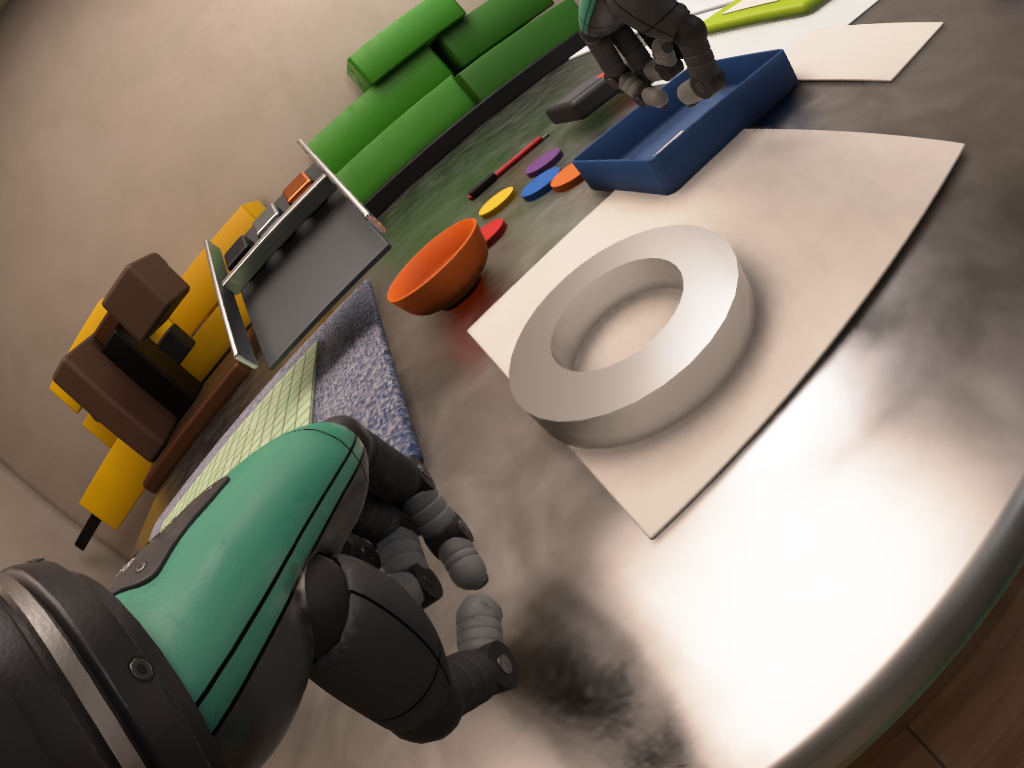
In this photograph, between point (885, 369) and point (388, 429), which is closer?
point (885, 369)

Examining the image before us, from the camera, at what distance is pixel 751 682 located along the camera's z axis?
116 mm

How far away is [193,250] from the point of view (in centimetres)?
165.6

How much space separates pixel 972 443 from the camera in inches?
4.30

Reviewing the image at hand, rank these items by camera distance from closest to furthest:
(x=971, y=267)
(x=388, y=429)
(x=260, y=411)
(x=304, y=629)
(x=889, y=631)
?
(x=304, y=629), (x=889, y=631), (x=971, y=267), (x=388, y=429), (x=260, y=411)

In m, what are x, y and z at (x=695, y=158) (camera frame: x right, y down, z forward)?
(0.130, -0.160, 0.315)

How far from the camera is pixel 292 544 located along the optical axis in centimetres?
8.5

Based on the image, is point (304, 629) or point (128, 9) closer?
point (304, 629)

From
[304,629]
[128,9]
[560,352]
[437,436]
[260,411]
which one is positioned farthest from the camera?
[128,9]

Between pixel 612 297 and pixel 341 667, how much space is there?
238mm

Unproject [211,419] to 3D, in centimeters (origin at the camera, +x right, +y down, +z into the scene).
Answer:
(-73.7, 8.7, 107.7)

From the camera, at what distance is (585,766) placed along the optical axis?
0.127 metres

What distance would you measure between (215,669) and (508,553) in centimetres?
16.7

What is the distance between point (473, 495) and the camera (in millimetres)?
258

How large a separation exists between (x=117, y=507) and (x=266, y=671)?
1916 millimetres

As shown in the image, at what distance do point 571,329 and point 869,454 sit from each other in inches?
6.75

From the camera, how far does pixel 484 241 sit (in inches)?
17.20

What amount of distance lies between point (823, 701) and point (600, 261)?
24.1cm

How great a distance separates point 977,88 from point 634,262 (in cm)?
27.3

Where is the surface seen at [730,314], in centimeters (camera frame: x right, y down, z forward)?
(8.8, -2.8, 18.7)

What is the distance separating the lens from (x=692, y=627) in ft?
0.460

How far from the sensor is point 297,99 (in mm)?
1570

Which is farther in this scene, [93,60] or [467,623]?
[93,60]
